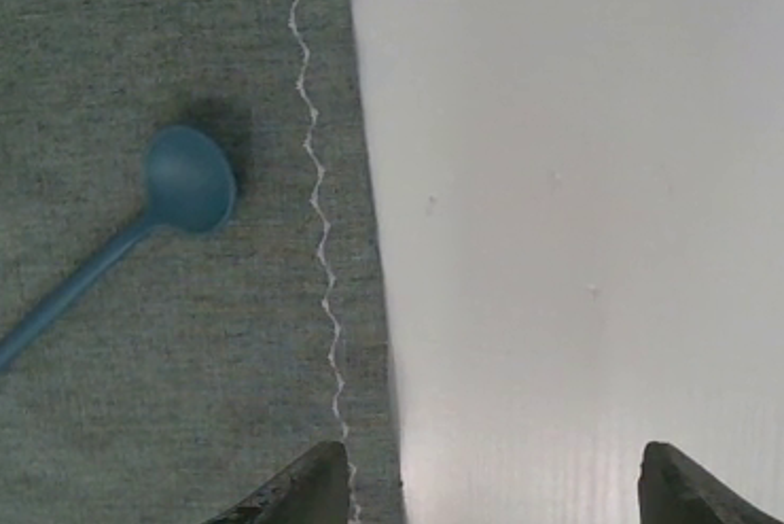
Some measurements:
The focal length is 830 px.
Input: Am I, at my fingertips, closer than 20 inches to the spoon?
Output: Yes.
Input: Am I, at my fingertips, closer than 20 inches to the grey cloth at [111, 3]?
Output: Yes.
